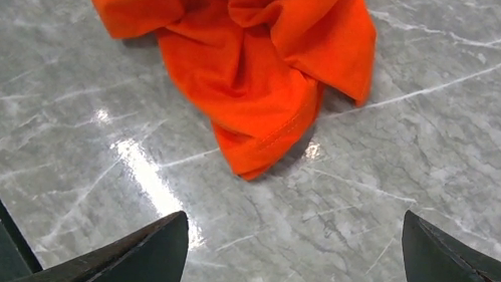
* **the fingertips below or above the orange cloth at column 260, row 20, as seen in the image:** below
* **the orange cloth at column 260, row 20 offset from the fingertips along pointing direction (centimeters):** 18.1
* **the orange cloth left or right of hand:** left
